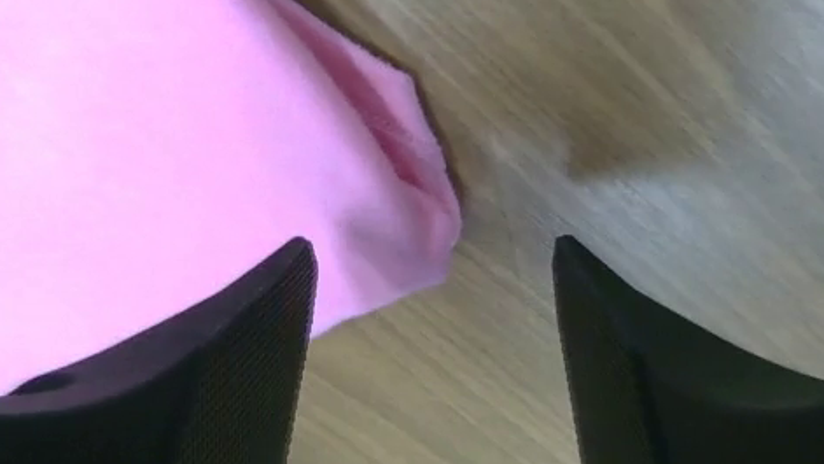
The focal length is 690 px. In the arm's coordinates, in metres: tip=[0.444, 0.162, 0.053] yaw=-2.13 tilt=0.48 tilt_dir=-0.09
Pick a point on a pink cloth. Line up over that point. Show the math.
Pink cloth: at (125, 118)
Spot straight below the gripper: (460, 195)
Error right in the image ~ -0.089 m
Error up in the image ~ 0.016 m
Image right, in the arm's axes = (cos(yaw), sin(yaw)) = (cos(-2.13), sin(-2.13)) = (-0.531, -0.848)
Image up, in the arm's axes = (-sin(yaw), cos(yaw)) = (0.848, -0.531)
Move = error right * image right + error up * image up = -0.089 * (-0.531, -0.848) + 0.016 * (0.848, -0.531) = (0.061, 0.067) m
Goal = tip + move = (0.444, 0.162) + (0.061, 0.067) = (0.505, 0.229) m
Length of the move = sqrt(0.061**2 + 0.067**2) = 0.091 m
Lined up before the move (within 0.02 m)? 0.091 >= 0.02, so no
